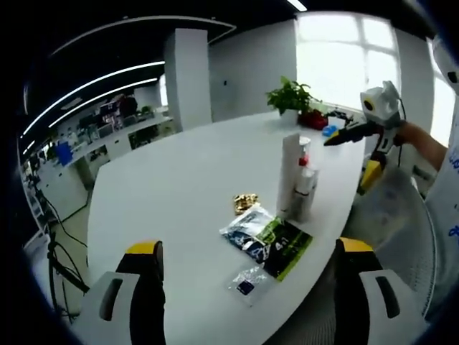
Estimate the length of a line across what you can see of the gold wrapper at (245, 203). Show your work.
True size ~ 6.0 cm
Endpoints: (234, 205), (258, 202)
Apparent size = sqrt((258 - 234)**2 + (205 - 202)**2) = 24 px
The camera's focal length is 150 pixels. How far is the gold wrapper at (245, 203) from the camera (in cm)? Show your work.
Depth = focal length * true size / apparent size = 150 * 6.0 / 24 = 37.5 cm
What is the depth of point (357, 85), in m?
1.42
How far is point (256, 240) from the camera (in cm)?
27.7
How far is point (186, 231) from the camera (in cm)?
30.1
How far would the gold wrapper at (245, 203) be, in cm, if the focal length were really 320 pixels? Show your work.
Depth = focal length * true size / apparent size = 320 * 6.0 / 24 = 80.0 cm
